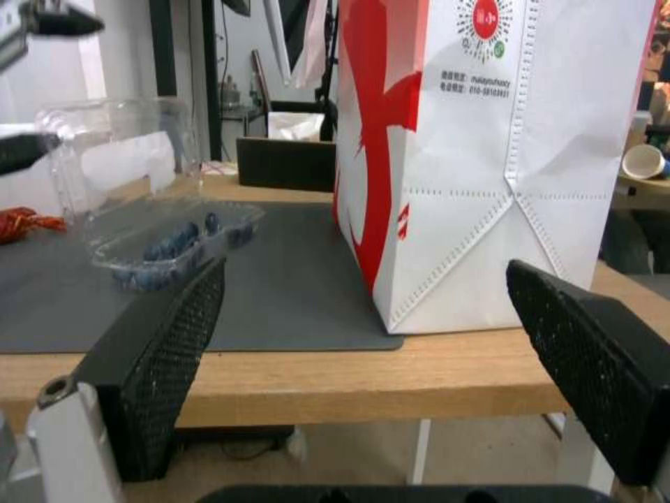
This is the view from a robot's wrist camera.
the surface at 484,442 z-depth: 52 in
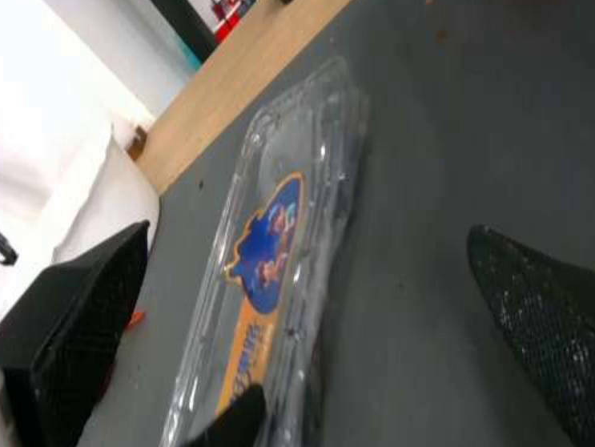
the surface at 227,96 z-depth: 19 in
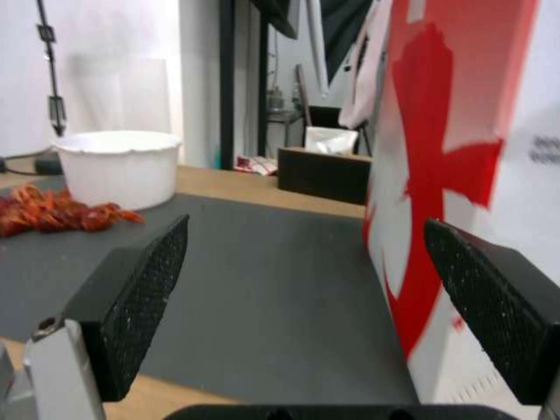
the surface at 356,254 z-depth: 17 in
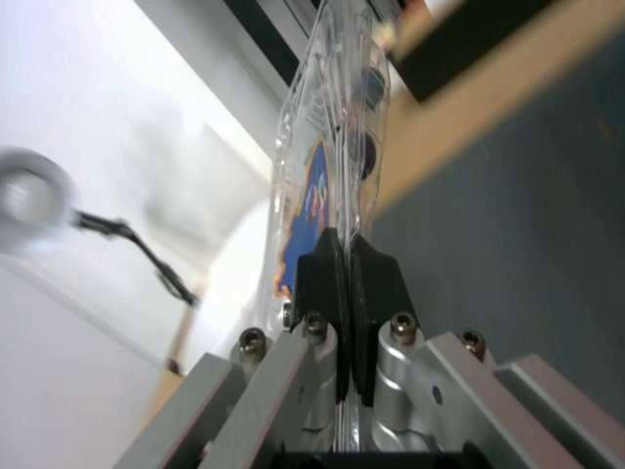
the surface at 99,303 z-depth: 42 in
